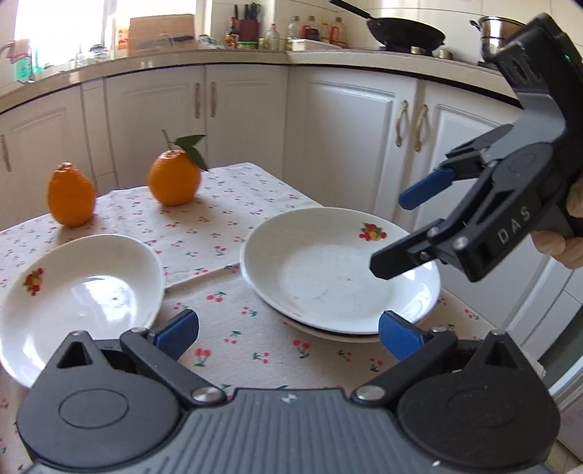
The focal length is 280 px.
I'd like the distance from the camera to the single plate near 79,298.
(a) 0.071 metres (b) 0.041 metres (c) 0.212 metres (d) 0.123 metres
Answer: c
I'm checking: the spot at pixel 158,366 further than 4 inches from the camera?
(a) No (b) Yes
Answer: a
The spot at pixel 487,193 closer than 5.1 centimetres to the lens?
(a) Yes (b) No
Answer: b
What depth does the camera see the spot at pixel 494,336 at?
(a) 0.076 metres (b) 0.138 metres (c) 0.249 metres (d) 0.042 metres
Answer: a
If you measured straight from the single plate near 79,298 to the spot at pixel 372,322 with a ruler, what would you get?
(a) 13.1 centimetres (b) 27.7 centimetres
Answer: b
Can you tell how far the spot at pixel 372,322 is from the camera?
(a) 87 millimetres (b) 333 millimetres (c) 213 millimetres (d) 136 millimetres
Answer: c
